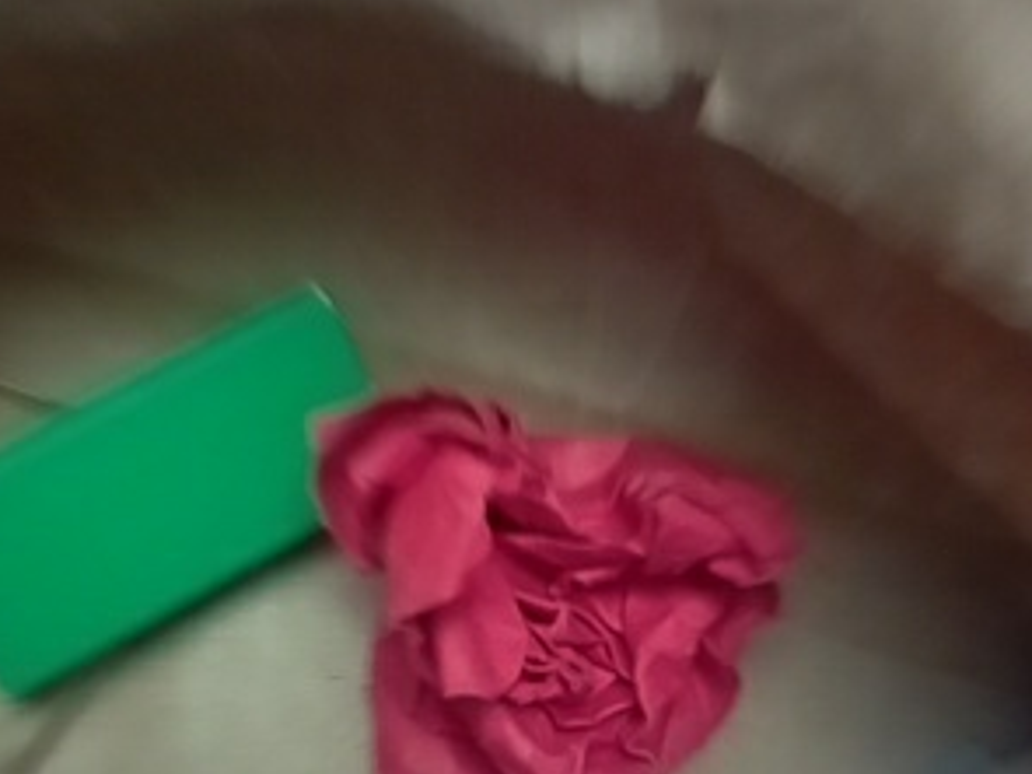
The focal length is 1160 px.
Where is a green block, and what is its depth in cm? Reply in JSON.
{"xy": [166, 488], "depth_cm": 15.4}
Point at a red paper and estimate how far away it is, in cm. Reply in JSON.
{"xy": [578, 583], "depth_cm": 15.3}
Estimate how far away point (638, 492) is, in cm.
15.5
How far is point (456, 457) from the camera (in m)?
0.152
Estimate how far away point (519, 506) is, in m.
0.152
